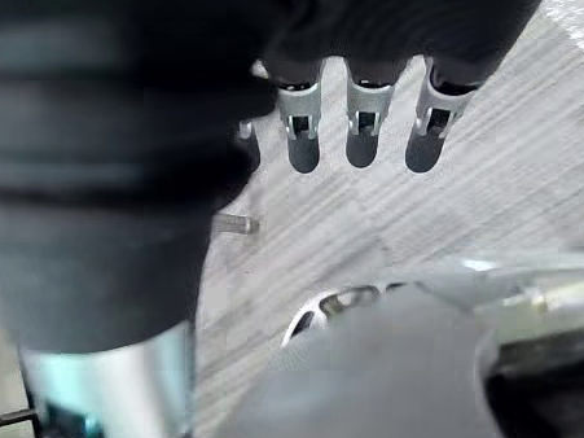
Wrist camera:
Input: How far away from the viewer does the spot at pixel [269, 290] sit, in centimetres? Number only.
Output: 78.8
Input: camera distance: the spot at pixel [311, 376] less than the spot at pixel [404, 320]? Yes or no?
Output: yes
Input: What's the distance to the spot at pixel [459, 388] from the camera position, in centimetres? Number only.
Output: 11.8
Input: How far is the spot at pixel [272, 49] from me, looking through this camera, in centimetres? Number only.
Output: 6.6
